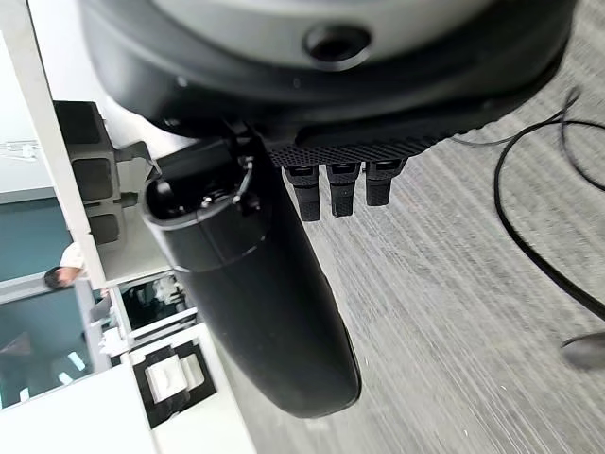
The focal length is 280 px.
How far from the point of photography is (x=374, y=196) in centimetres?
17.1

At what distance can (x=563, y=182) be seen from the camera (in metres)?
0.509

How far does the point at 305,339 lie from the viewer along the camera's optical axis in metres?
0.088

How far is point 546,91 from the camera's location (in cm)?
49.7

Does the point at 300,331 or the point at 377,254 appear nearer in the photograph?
the point at 300,331

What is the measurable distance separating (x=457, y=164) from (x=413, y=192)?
129mm

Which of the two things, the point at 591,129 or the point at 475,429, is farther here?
the point at 475,429

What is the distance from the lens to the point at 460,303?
717 millimetres

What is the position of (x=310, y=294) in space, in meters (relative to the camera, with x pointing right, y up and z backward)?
(0.003, -0.017, -0.086)

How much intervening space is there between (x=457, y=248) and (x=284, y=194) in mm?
728

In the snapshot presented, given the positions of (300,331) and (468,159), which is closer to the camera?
(300,331)

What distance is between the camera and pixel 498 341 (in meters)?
0.656

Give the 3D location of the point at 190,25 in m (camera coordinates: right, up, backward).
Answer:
(-0.017, 0.032, -0.042)

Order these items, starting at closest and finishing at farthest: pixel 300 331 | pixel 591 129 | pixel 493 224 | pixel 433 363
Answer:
1. pixel 300 331
2. pixel 591 129
3. pixel 493 224
4. pixel 433 363

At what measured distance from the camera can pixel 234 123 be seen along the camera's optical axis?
0.060 metres

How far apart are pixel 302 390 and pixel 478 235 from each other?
0.685 m

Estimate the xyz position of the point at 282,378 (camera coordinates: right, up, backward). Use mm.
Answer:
(-6, -45, -91)

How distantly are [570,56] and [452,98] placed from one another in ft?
2.111

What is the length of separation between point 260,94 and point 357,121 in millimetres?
22

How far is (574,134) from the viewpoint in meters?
0.483

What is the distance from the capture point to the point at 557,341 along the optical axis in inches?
22.13

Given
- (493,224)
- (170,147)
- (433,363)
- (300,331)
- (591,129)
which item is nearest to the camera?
(170,147)

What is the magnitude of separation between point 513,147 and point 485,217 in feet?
0.492
